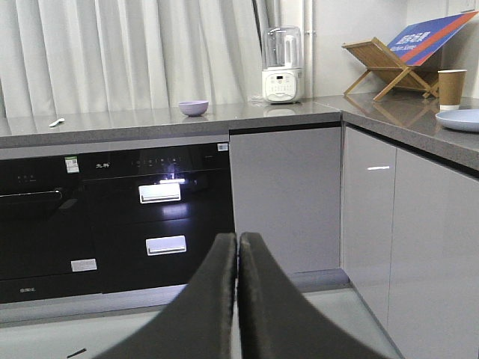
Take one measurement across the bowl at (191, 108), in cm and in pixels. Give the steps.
Actual size ≈ 11.3 cm
Endpoints: (180, 110), (207, 107)
Size in pixels = √((207 − 180)² + (110 − 107)²) = 27 px
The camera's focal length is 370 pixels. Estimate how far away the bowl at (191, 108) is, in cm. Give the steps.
Depth = focal length × actual size / size in pixels = 370 × 11.3 / 27 = 154.9 cm
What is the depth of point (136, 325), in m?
1.569
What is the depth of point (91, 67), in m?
1.963
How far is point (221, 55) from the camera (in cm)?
200.1
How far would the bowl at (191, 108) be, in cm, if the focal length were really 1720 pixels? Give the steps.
Depth = focal length × actual size / size in pixels = 1720 × 11.3 / 27 = 719.9 cm
